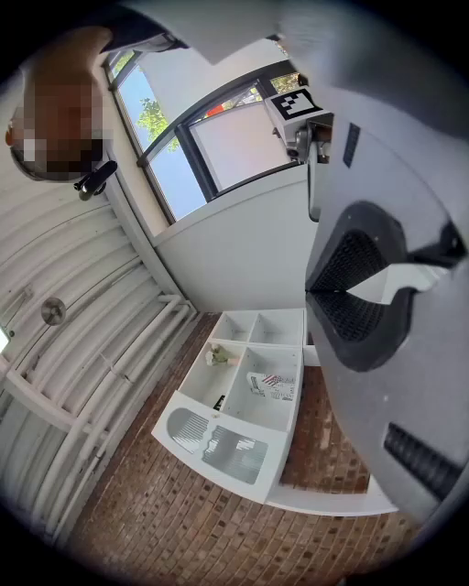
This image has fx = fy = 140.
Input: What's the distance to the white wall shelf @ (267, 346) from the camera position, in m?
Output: 0.78 metres.
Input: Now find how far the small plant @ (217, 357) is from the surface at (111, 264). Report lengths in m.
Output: 1.56 metres.
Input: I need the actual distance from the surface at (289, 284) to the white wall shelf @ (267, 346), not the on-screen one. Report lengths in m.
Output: 0.66 metres.
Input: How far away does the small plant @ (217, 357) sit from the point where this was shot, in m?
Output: 0.89 metres.
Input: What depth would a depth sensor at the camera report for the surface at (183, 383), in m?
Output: 0.77 metres.
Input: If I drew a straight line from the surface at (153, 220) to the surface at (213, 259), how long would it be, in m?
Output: 0.99 metres.
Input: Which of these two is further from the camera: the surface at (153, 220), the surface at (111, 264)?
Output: The surface at (153, 220).
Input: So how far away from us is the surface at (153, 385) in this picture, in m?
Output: 1.18 metres.
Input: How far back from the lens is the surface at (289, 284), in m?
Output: 1.21 metres.
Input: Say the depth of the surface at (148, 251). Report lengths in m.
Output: 1.50 metres.
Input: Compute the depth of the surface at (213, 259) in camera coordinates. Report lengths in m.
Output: 1.36 metres.
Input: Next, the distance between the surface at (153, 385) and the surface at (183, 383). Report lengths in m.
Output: 0.78 metres.
